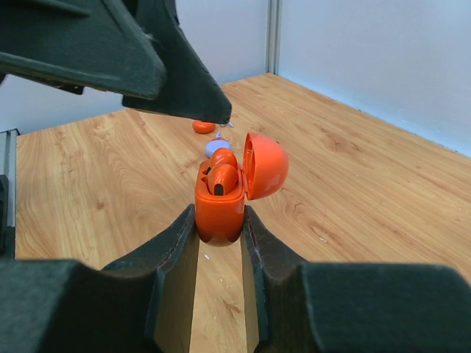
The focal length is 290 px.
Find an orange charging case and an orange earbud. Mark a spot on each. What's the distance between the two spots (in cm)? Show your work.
Orange charging case: pixel (263, 170), depth ≈ 10.7 cm
Orange earbud: pixel (223, 176), depth ≈ 11.1 cm
Offset in the image plane ≈ 1.5 cm
Depth offset = 11.1 - 10.7 = 0.4 cm
Total distance = sqrt(offset in the image plane^2 + depth offset^2) = sqrt(1.5^2 + 0.4^2) = 1.6 cm
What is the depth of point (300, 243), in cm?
37.1
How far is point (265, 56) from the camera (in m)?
0.910
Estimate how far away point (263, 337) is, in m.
0.063
